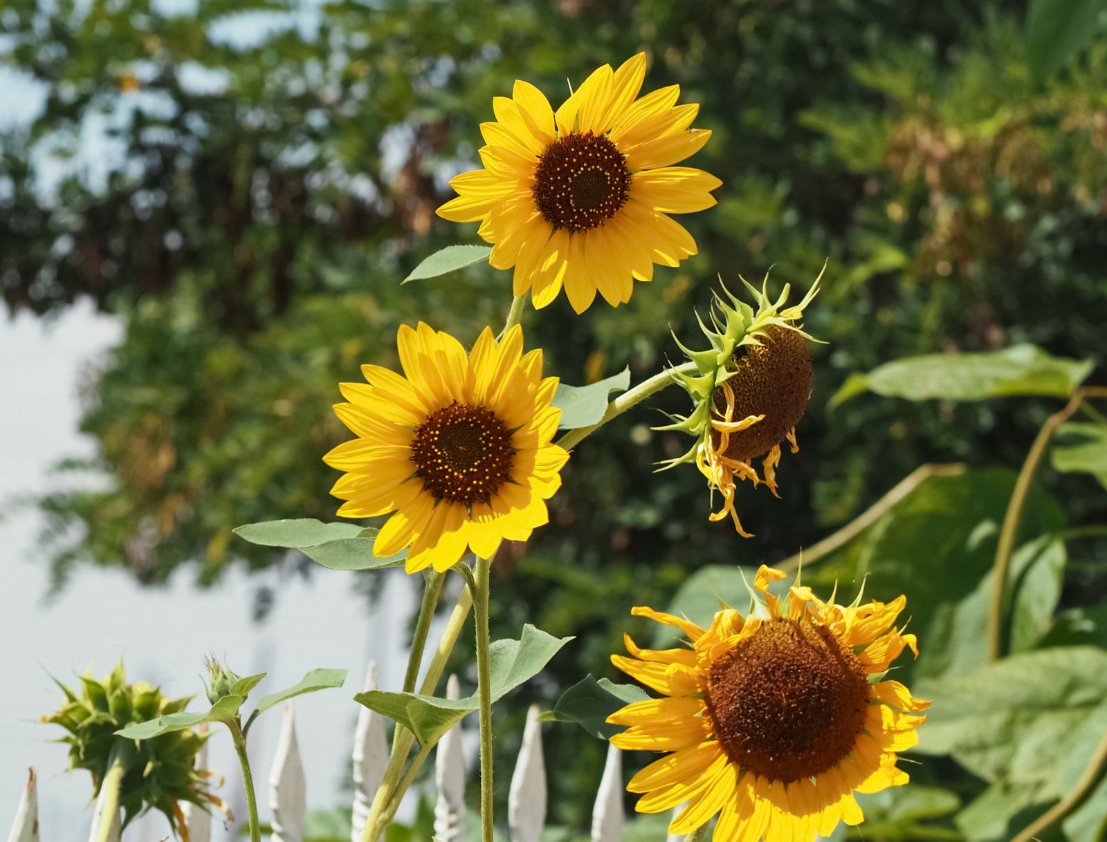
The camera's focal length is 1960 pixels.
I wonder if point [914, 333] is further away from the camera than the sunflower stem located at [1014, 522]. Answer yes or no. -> yes
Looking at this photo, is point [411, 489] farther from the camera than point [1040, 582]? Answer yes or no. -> no
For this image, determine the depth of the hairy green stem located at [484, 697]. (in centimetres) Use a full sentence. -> The distance between the camera and the hairy green stem located at [484, 697] comes out to 74.9 cm.
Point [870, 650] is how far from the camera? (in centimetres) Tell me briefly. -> The distance from the camera to point [870, 650] is 77.1 cm.
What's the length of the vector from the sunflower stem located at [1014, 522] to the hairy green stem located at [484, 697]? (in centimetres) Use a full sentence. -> The direct distance between the sunflower stem located at [1014, 522] and the hairy green stem located at [484, 697] works out to 72.8 cm.
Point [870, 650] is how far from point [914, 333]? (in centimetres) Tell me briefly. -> Straight-line distance, point [914, 333] to point [870, 650]: 114.1 cm.
